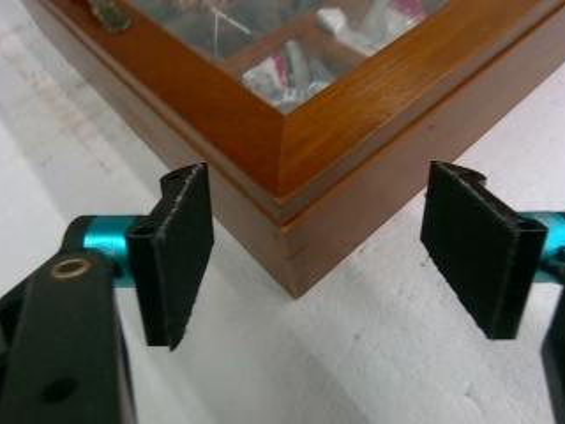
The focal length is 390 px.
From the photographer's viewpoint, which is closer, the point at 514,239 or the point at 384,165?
the point at 514,239

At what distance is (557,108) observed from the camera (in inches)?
7.14

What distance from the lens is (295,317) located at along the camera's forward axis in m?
0.14

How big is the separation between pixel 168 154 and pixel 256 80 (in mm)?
51

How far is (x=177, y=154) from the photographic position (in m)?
0.14

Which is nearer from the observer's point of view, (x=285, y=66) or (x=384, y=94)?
(x=384, y=94)

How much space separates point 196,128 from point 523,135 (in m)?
0.15

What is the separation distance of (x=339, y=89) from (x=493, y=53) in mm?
56

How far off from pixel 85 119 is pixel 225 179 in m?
0.14

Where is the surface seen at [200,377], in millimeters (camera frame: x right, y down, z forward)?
(-28, 56, 130)

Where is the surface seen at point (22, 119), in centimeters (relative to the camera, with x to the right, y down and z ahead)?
(-14.5, -5.2, 21.4)

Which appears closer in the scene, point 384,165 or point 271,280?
point 384,165

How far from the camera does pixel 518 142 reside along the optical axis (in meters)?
0.17

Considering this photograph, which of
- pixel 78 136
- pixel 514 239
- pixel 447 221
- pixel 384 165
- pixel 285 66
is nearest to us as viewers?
pixel 514 239

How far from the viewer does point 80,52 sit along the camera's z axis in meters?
0.18

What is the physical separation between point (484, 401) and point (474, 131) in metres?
0.10

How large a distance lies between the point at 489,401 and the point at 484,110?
10.6 centimetres

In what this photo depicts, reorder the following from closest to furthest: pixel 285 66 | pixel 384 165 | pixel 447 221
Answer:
pixel 447 221 → pixel 384 165 → pixel 285 66

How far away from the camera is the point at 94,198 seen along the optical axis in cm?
17.7

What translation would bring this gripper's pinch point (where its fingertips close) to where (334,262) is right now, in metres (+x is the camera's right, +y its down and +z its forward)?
(0.009, 0.012, 0.030)

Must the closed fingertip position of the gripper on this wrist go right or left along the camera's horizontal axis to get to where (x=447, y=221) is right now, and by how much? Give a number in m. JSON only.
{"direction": "right", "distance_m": 0.031}

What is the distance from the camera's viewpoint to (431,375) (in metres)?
0.12

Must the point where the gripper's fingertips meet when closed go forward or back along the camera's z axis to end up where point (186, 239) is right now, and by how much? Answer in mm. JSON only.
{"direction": "back", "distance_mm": 29}

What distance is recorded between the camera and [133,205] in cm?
17.3

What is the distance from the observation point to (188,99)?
4.59 inches

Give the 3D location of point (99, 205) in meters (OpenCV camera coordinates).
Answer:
(-0.083, -0.003, 0.175)

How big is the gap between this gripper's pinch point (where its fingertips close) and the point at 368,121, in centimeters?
3.5
